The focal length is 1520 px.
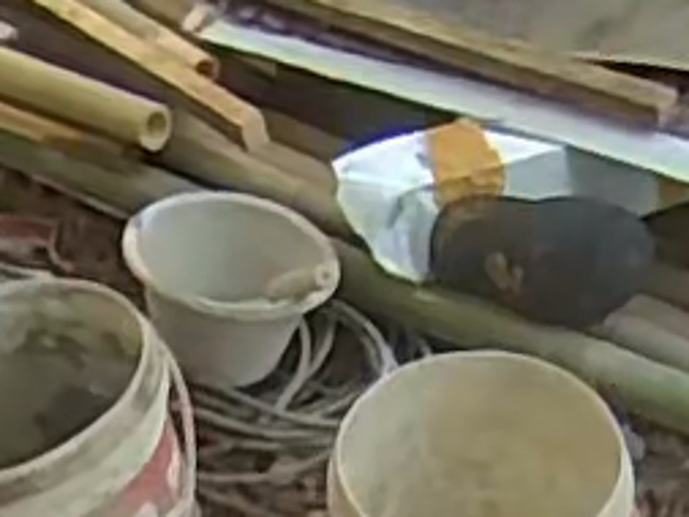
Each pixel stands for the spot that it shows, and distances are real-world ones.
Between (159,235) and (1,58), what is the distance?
599mm

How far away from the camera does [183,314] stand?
1911mm

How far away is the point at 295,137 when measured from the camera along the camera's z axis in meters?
2.205

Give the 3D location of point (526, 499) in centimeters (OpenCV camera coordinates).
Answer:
(21.3, 28.3, 177.0)

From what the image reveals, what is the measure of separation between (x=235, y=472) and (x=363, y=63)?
617mm

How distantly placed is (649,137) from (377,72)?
0.441 m

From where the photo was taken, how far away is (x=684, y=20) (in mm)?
1845

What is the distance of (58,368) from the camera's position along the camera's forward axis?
1789mm

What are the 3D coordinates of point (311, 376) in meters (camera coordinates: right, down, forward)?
(-0.041, 0.153, 1.982)

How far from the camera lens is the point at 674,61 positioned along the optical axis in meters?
1.874

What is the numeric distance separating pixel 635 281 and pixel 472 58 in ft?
1.258

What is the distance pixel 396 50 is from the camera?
2.149 metres

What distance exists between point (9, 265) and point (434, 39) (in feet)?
2.601

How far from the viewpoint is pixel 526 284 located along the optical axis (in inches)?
74.11

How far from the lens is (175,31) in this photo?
7.855 feet

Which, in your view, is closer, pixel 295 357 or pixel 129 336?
pixel 129 336

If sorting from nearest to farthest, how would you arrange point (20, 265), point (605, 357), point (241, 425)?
point (605, 357), point (241, 425), point (20, 265)

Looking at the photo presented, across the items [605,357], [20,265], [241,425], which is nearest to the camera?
[605,357]

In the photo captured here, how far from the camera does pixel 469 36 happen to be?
6.598 ft

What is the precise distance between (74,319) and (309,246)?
1.230 feet

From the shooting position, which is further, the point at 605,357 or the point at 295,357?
the point at 295,357

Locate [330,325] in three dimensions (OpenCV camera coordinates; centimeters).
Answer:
(-1.6, 8.6, 197.4)
